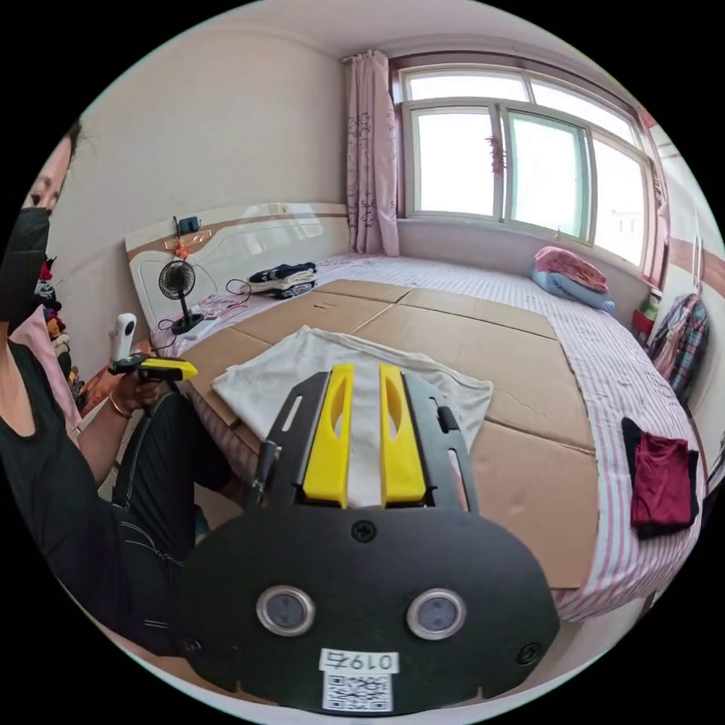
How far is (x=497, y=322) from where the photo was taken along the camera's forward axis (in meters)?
0.865

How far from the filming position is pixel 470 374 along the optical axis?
1.888ft

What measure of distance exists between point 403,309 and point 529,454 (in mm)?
825

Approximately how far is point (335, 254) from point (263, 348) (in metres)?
2.219

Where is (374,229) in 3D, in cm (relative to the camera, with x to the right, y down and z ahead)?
(15.0, -180.9, 245.7)

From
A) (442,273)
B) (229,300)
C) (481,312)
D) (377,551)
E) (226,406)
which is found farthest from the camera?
(442,273)

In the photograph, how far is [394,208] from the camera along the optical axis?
2258 mm

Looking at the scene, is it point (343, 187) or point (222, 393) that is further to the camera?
point (343, 187)

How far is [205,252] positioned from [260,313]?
0.931 m

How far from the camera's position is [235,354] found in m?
0.733

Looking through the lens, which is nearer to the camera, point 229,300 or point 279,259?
point 229,300

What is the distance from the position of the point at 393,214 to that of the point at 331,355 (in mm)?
2545

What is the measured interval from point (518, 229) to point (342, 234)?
219.1 cm

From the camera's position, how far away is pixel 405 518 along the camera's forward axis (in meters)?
0.048

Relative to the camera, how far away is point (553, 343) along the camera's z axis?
69.4cm

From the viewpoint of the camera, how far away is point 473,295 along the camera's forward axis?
4.117 feet

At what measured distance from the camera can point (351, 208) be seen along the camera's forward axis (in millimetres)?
2370

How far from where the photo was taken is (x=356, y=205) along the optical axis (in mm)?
2336

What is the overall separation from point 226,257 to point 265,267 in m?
0.408

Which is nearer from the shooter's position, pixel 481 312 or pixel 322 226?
pixel 481 312

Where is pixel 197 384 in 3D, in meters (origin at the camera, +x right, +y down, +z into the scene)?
(-0.575, 0.059, 0.594)

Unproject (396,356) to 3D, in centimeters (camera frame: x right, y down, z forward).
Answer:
(10.2, -3.1, 64.0)

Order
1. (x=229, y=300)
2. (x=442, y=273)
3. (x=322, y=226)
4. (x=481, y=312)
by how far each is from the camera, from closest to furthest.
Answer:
(x=481, y=312), (x=229, y=300), (x=442, y=273), (x=322, y=226)
